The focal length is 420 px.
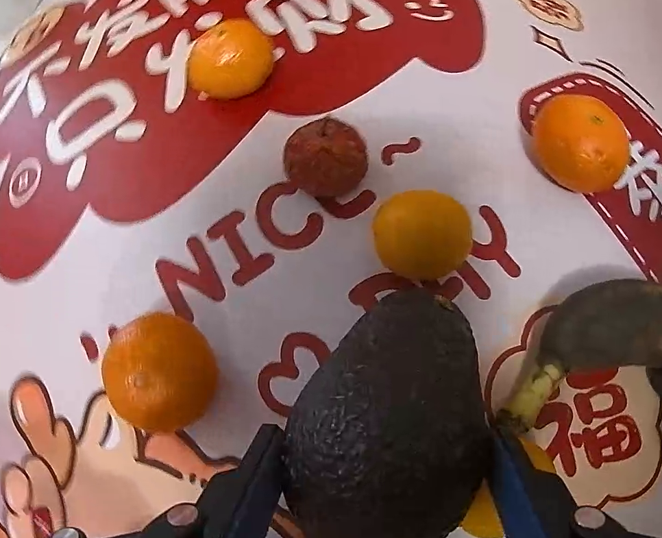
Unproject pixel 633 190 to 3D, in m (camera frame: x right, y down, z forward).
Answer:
(0.151, -0.046, 0.172)

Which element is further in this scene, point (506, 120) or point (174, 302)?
point (506, 120)

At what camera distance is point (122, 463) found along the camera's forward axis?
0.139 meters

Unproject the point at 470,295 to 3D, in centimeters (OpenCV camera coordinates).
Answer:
(5.3, 1.0, 15.6)

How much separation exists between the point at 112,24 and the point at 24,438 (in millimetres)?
271

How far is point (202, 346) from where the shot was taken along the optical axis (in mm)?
132

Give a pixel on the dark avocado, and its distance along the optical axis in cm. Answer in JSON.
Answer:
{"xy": [389, 432], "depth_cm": 8.8}

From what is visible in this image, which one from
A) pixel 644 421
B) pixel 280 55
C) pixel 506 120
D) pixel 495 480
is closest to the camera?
pixel 495 480

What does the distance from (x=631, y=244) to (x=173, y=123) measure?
22.9 centimetres

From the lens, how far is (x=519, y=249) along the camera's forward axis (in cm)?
16.2

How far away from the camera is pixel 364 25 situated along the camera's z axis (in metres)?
0.216

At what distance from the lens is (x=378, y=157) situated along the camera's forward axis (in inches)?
7.09

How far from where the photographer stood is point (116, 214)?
0.585 ft

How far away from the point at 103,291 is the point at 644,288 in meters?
0.220

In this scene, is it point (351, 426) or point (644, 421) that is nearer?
point (351, 426)

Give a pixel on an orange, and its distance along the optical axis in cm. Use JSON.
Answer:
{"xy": [157, 371], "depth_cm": 12.0}

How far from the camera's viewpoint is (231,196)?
17.7 centimetres

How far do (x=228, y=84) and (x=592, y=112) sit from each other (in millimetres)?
160

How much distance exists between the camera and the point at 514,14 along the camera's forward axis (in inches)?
8.77
